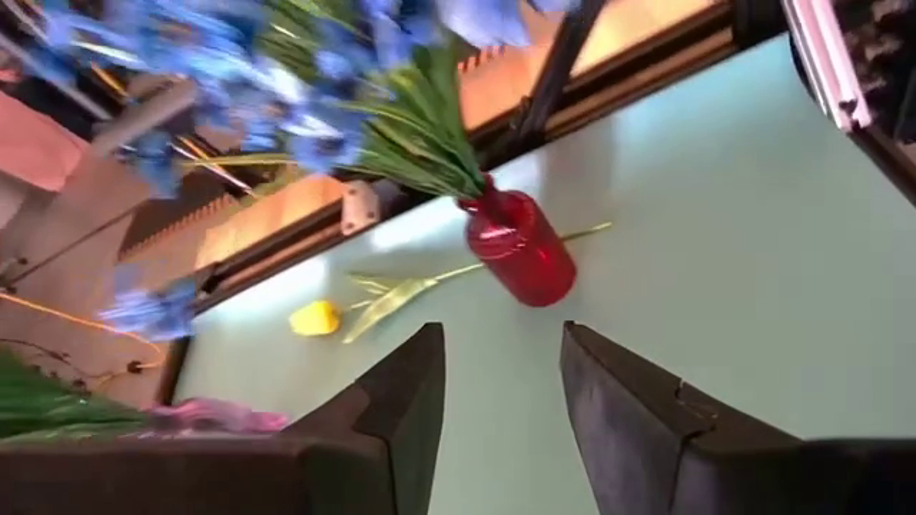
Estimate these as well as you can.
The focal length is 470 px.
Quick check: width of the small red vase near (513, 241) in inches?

2.1

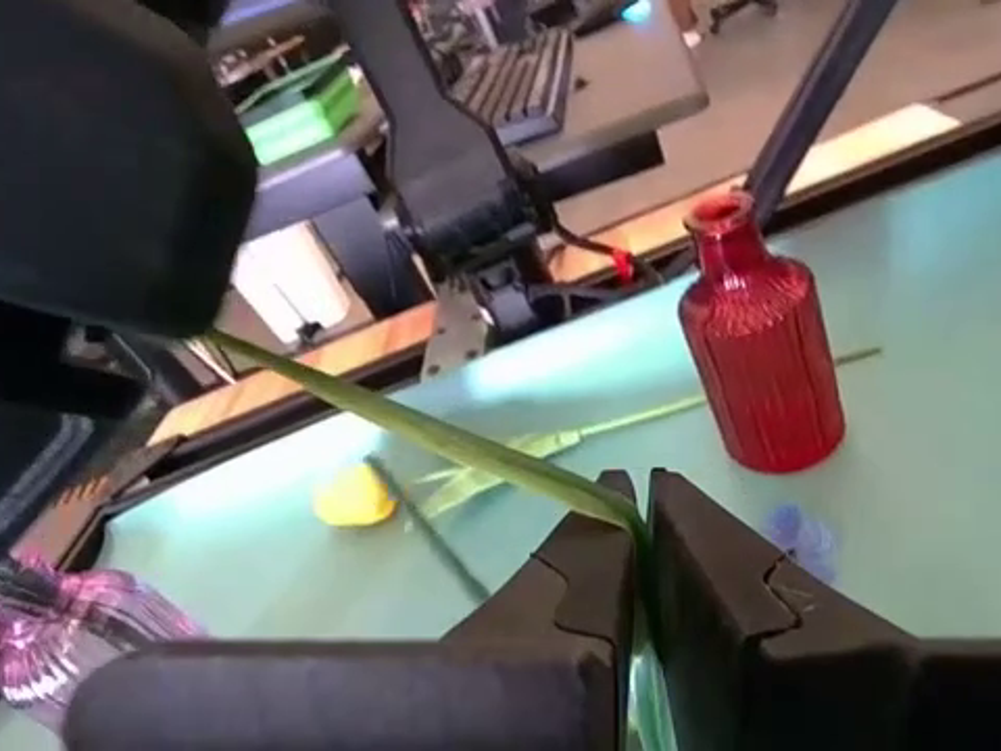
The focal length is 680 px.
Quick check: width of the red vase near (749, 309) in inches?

2.2

